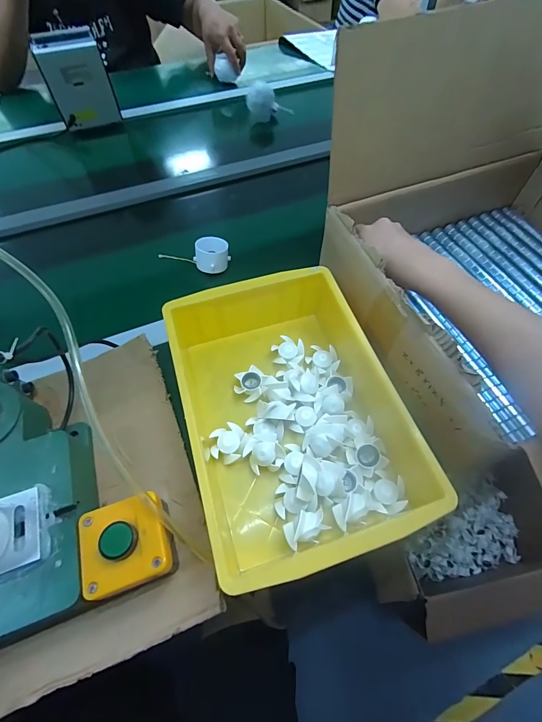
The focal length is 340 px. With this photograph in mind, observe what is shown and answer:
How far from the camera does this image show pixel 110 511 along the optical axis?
0.305 meters

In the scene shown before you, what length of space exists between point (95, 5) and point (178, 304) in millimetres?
1288

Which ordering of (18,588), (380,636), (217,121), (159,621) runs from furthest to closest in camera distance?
(217,121) → (380,636) → (159,621) → (18,588)

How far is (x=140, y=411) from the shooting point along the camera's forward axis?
40.7cm

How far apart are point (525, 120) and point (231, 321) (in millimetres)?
466

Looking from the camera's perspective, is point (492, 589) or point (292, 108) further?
point (292, 108)

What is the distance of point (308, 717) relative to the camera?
91.3cm

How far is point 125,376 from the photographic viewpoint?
419 millimetres

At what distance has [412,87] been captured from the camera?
0.387 metres

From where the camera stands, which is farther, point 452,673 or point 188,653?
point 452,673

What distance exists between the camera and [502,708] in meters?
0.833

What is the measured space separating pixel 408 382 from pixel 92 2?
1473 millimetres

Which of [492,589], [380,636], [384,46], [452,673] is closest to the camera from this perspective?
[384,46]

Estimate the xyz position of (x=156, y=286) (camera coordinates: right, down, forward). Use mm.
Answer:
(-215, -139, 641)

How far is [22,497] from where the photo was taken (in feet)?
0.989

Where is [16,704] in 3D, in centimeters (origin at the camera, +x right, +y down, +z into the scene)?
(-20.9, 28.2, 28.2)

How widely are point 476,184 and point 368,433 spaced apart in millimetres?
400

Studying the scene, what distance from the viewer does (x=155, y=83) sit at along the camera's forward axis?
4.272ft

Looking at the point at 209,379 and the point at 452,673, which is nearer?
the point at 209,379

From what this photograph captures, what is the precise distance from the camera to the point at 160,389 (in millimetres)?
415

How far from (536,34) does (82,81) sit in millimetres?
848

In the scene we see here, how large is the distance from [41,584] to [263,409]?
0.240m

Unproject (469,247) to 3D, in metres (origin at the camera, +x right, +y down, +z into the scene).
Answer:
(0.305, -0.173, 0.525)
